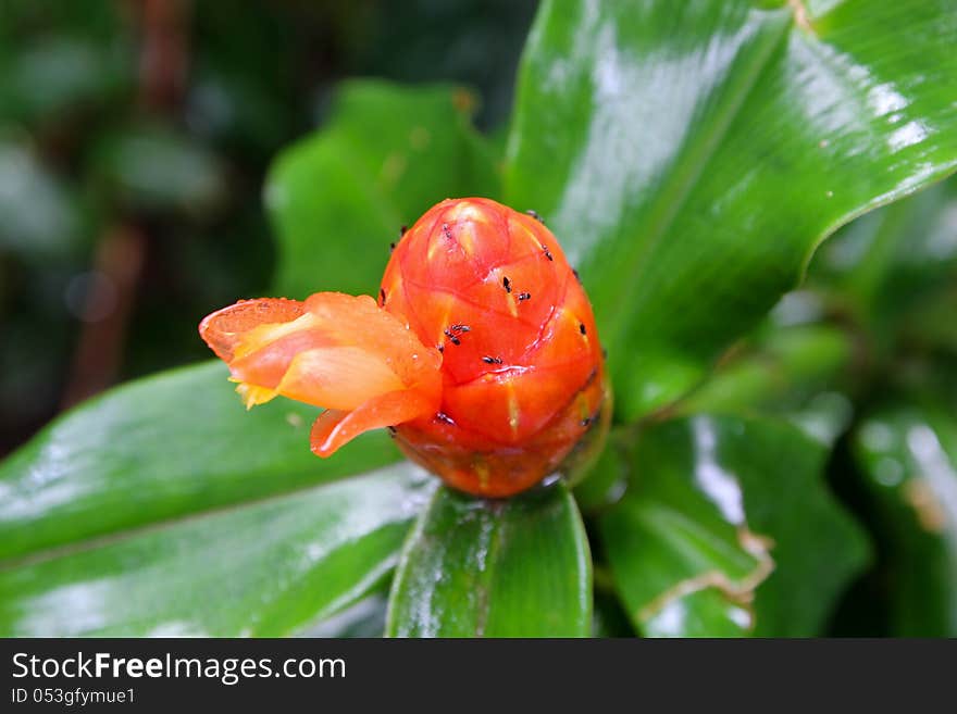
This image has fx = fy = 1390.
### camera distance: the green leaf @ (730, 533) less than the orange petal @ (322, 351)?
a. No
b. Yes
a. No

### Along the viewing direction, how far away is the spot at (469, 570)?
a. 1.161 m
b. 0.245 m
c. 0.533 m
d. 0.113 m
b. 0.245 m

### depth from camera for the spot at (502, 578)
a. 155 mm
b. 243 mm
b. 243 mm

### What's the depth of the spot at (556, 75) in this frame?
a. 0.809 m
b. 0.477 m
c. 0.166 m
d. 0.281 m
d. 0.281 m

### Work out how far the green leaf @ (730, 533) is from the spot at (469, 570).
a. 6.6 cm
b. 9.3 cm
a. 6.6 cm

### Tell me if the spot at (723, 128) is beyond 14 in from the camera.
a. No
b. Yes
a. No

